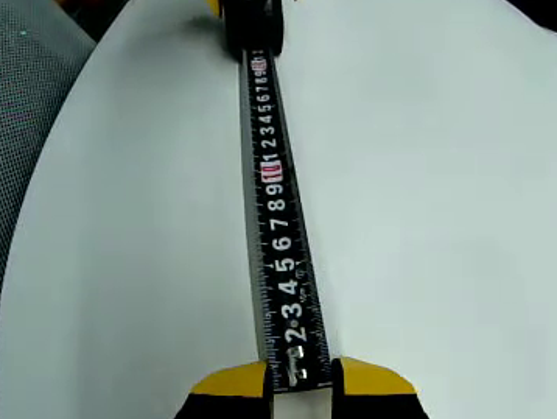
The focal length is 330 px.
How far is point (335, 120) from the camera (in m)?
0.20
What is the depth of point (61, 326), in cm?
12.9
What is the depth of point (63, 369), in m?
0.12
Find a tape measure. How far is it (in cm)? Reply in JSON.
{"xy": [294, 340], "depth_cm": 11.8}
